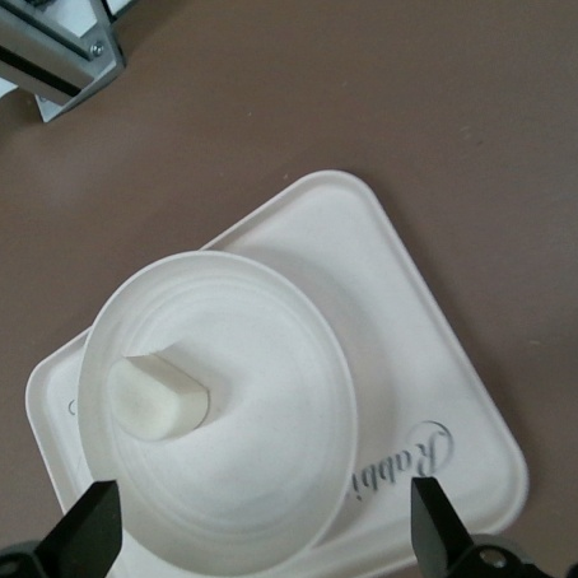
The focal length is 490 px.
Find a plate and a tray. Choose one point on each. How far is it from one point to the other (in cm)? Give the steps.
Plate: at (225, 499), depth ≈ 32.3 cm
Tray: at (429, 420), depth ≈ 27.3 cm
Difference across the image ≈ 13.6 cm
Depth difference = 32.3 - 27.3 = 5.0 cm
Straight-line distance = √(difference across the image² + depth difference²) = √(13.6² + 5.0²) = 14.5 cm
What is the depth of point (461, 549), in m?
0.112
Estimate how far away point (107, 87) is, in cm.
36.7
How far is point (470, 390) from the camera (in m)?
0.264
